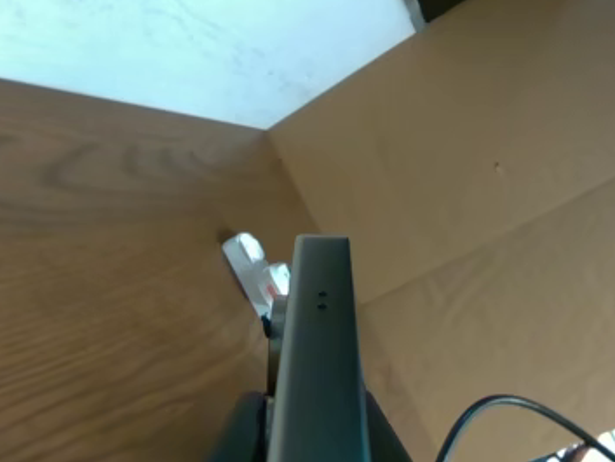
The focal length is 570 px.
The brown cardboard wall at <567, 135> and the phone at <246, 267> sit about 62.0 cm from each other.
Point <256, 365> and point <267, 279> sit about 10.9 cm from each other.
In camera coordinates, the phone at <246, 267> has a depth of 74.0 cm.
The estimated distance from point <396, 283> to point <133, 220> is 63.8 cm.
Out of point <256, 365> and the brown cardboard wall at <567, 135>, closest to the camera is point <256, 365>.
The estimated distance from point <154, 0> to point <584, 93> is 74.8 cm.
